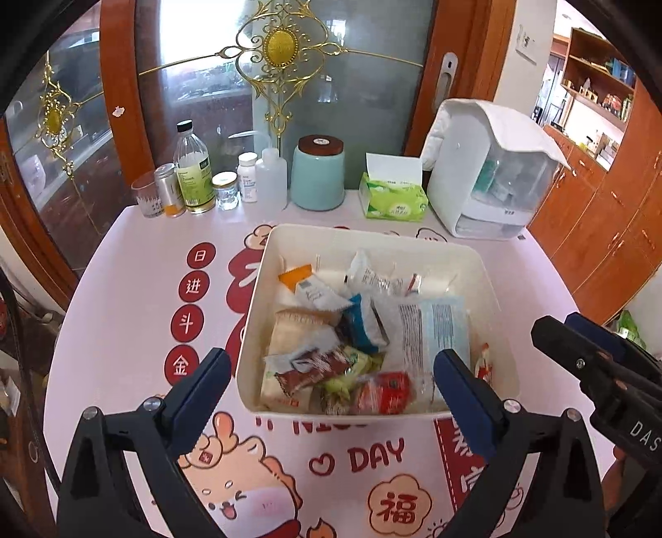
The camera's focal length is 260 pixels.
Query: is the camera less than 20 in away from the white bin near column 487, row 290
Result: yes
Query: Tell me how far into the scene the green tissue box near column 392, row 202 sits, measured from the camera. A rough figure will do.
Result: 18 in
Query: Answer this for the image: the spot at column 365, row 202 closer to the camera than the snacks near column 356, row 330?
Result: no
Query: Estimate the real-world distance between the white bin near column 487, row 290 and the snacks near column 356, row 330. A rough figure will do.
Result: 8 in
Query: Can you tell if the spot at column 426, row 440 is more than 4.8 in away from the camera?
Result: yes
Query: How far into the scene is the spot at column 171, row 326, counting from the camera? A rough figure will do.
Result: 12 in
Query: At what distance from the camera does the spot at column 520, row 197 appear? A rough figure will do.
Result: 16 in
